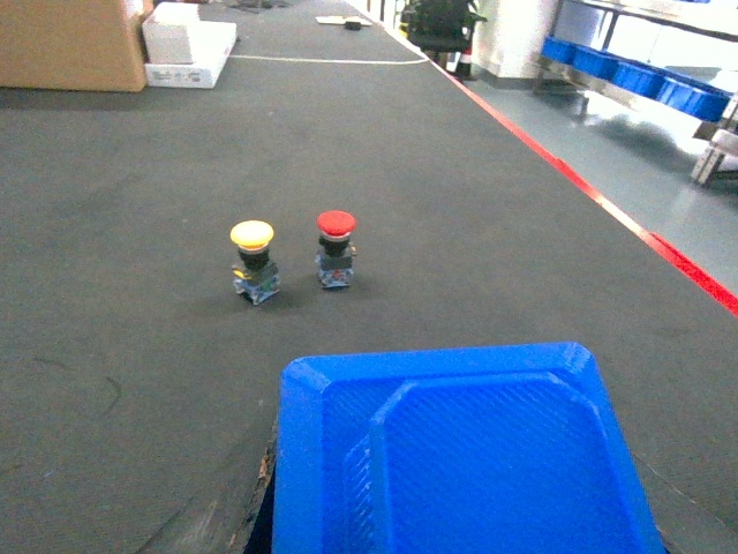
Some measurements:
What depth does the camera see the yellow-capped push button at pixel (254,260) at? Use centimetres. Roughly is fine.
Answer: 44 cm
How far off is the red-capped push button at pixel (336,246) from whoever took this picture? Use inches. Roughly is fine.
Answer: 19 in
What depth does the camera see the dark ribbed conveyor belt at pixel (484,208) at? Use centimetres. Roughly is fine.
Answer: 69 cm
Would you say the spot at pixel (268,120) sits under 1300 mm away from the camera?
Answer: yes
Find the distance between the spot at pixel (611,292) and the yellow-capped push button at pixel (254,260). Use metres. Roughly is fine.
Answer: 0.41 m
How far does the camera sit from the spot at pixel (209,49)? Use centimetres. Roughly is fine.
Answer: 112 cm
